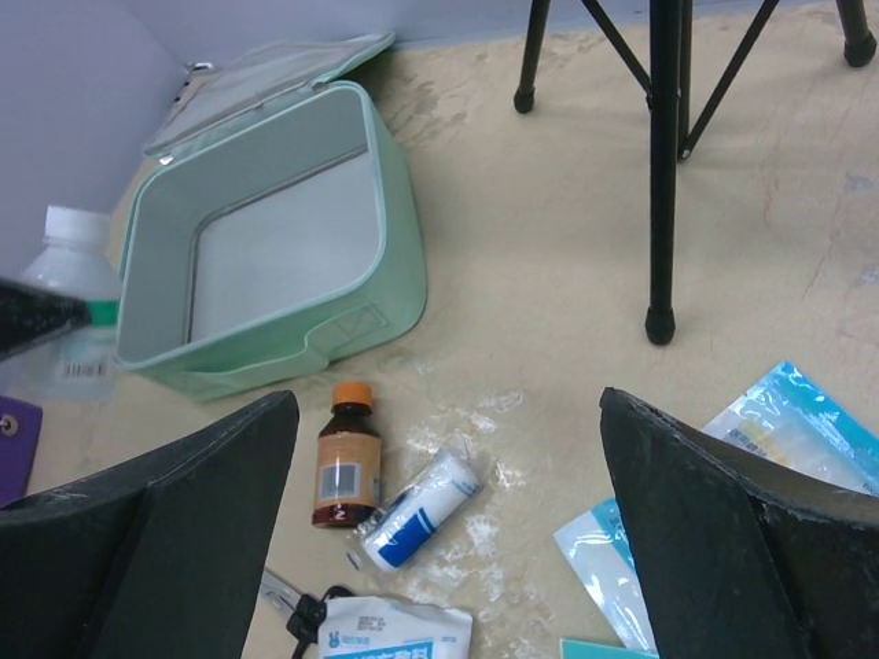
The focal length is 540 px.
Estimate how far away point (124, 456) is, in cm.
48.8
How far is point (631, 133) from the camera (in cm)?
43.6
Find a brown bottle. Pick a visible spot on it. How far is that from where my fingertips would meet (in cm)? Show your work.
Where the fingertips would meet: pixel (445, 403), depth ≈ 14.9 cm
Brown bottle: pixel (349, 442), depth ≈ 36.3 cm
Forward = object depth - fingertip depth = 36.3 - 14.9 = 21.4 cm
Right of the fingertips ≈ -6.6 cm
Down from the fingertips ≈ 5.2 cm
Straight-line distance = √(forward² + right² + down²) = √(21.4² + (-6.6)² + 5.2²) = 23.0 cm
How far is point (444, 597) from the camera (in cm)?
34.0
